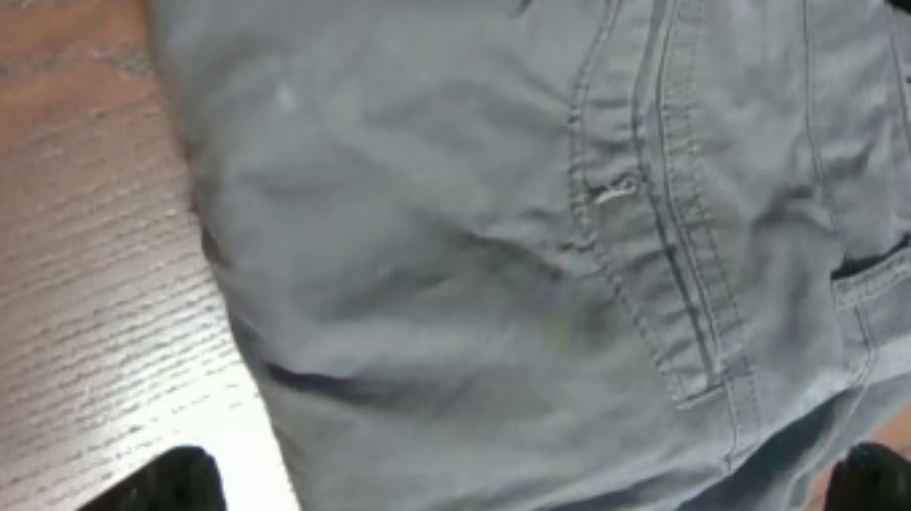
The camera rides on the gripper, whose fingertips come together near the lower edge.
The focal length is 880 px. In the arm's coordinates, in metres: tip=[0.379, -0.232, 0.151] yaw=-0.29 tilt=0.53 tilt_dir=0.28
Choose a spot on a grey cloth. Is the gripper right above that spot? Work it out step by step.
Grey cloth: pixel (627, 205)
Going straight down, the gripper lands at: (277, 225)
Error right in the image ≈ 0.102 m
Error up in the image ≈ -0.003 m
Image right, in the arm's axes = (cos(yaw), sin(yaw)) = (cos(-0.29), sin(-0.29)) = (0.958, -0.286)
Image up, in the arm's axes = (-sin(yaw), cos(yaw)) = (0.286, 0.958)
Move = error right × image right + error up × image up = 0.102 × (0.958, -0.286) + (-0.003) × (0.286, 0.958) = (0.097, -0.032) m
Target = tip + move = (0.379, -0.232) + (0.097, -0.032) = (0.476, -0.264) m
Length of the move = √(0.097² + (-0.032)²) = 0.102 m
Lined up (within 0.02 m)? 0.102 ≥ 0.02, so no
